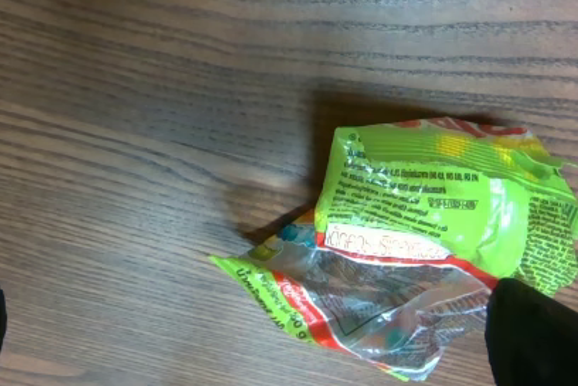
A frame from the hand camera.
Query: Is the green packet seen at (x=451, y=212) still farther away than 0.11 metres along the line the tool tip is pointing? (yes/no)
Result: No
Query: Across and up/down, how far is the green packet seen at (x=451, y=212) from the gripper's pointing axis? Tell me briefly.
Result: Move 0.075 metres right and 0.022 metres down.
